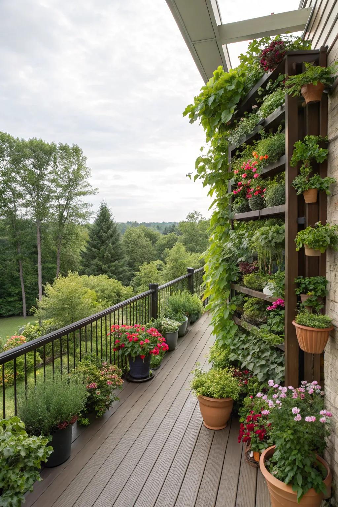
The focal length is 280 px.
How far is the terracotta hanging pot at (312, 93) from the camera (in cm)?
167.8
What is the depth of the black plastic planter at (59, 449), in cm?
192.1
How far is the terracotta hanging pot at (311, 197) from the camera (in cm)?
172.8
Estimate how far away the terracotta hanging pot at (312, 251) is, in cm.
166.2
